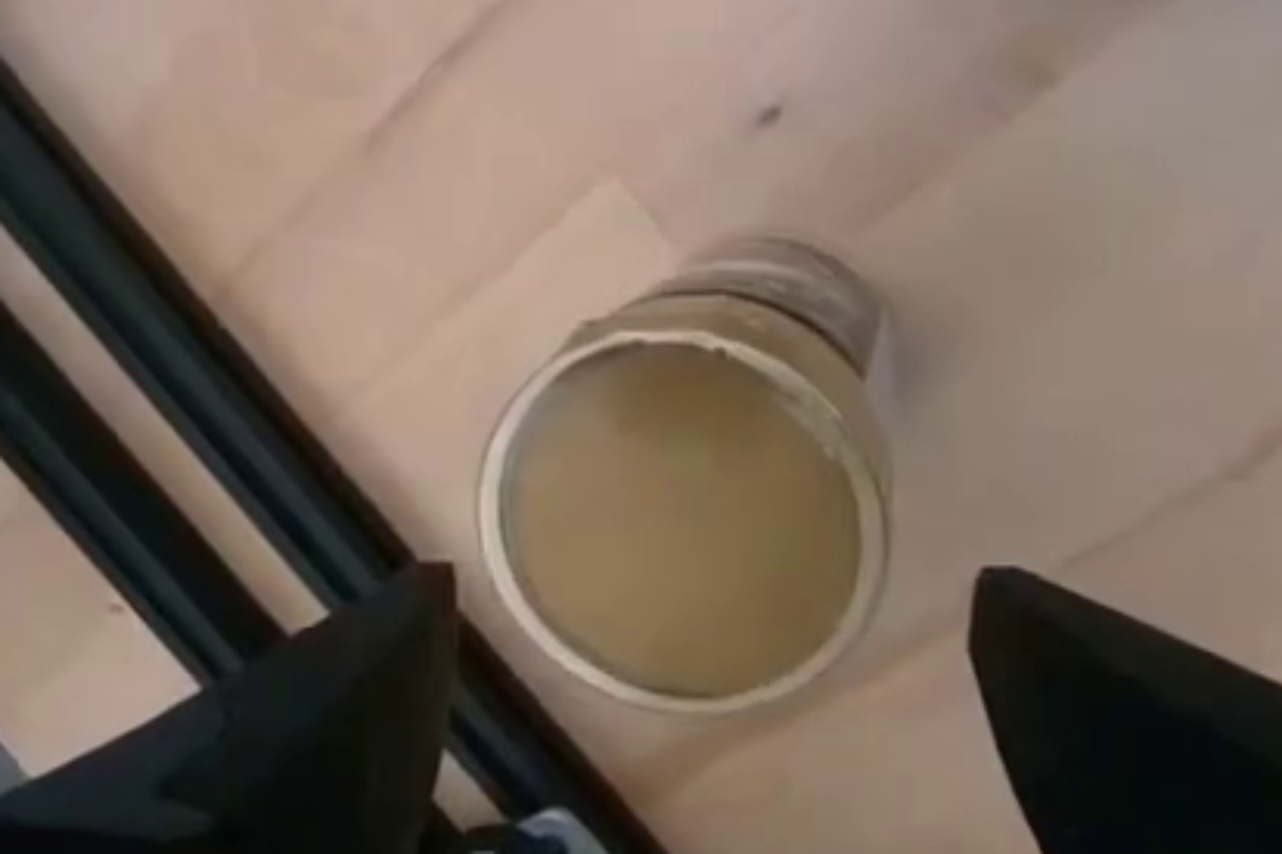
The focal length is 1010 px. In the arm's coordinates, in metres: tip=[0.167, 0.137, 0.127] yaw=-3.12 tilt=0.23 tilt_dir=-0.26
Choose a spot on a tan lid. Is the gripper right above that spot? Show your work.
Tan lid: at (687, 504)
Going straight down, the gripper lands at: (749, 521)
Offset right in the picture ≈ -0.009 m
Offset up in the picture ≈ 0.001 m
Picture right, in the arm's axes = (cos(yaw), sin(yaw)) = (cos(-3.12), sin(-3.12)) = (-1.000, -0.022)
Picture up, in the arm's axes = (-sin(yaw), cos(yaw)) = (0.022, -1.000)
Move = offset right * picture right + offset up * picture up = -0.009 * (-1.000, -0.022) + 0.001 * (0.022, -1.000) = (0.009, -0.001) m
Target = tip + move = (0.167, 0.137) + (0.009, -0.001) = (0.176, 0.136) m
Length of the move = sqrt(0.009^2 + (-0.001)^2) = 0.009 m
Lined up (within 0.02 m)? 0.009 < 0.02, so yes
